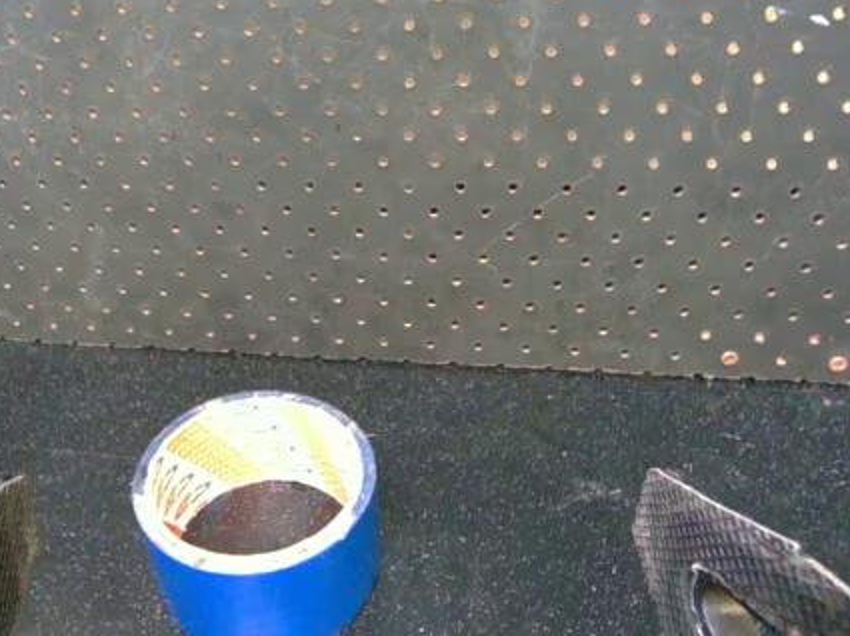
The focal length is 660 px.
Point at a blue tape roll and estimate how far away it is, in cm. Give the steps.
Location: (293, 593)
Edges: (137, 514), (377, 514)
Size in the image = 377 - 137 = 240 px
Real size ≈ 8.5 cm
Distance = focal length × real size / size in the image = 660 × 8.5 / 240 = 23.4 cm
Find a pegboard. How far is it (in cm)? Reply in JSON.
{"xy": [569, 143], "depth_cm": 31.0}
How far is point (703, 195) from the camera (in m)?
0.308
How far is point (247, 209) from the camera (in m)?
0.353
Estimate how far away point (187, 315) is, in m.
0.387
